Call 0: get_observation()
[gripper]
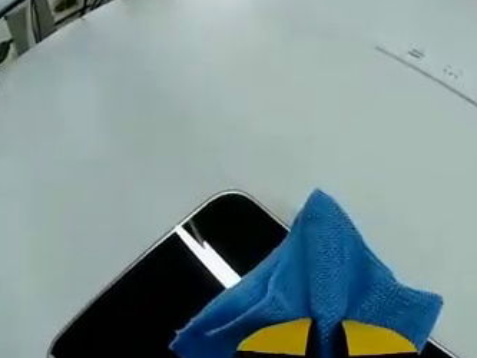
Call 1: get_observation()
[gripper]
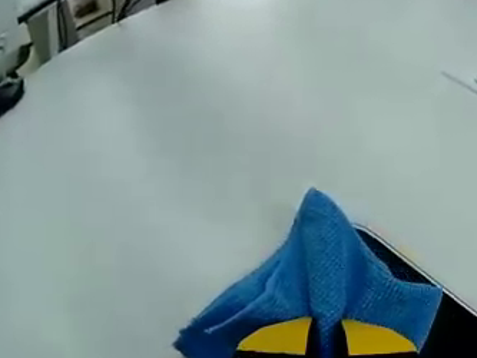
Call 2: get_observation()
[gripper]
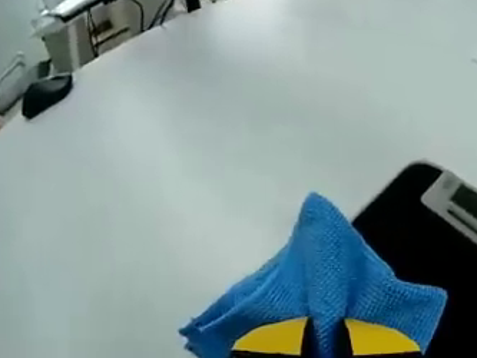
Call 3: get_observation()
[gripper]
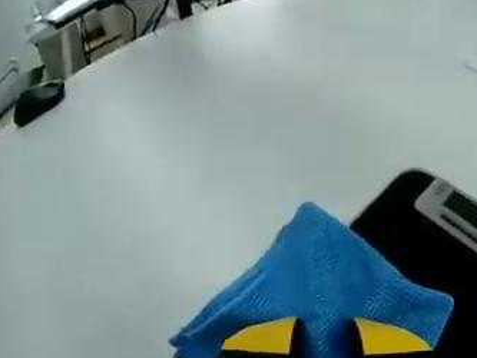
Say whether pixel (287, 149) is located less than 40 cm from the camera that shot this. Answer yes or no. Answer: Yes.
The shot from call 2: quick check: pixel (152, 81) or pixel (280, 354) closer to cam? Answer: Pixel (280, 354).
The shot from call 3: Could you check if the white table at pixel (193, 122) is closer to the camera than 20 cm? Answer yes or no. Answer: No.
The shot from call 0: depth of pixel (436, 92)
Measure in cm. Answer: Roughly 22.3 cm.
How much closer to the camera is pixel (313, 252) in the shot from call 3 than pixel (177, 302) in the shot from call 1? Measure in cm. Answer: 2.4 cm.
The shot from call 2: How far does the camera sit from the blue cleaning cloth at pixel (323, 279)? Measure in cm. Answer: Roughly 11.7 cm.
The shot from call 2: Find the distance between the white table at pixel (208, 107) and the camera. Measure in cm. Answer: Roughly 28.0 cm.
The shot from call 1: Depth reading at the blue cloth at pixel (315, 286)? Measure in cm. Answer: Roughly 10.9 cm.
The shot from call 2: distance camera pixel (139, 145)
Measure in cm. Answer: Roughly 26.5 cm.
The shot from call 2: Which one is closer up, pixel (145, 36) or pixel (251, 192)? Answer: Pixel (251, 192).
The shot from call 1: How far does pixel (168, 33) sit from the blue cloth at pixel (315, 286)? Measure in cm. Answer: Roughly 37.9 cm.
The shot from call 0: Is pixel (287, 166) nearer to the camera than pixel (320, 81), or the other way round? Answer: Pixel (287, 166).
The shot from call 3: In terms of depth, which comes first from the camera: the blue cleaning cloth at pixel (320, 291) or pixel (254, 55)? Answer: The blue cleaning cloth at pixel (320, 291).
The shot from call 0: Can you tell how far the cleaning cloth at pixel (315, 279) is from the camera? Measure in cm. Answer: Roughly 11.3 cm.
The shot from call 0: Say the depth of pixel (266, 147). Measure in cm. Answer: Roughly 20.2 cm.
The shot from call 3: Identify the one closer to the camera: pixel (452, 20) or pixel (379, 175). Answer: Pixel (379, 175).
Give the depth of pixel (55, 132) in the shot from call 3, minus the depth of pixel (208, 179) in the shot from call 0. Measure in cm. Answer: 14.1 cm.
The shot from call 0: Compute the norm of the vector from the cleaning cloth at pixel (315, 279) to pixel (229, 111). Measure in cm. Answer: Roughly 15.3 cm.
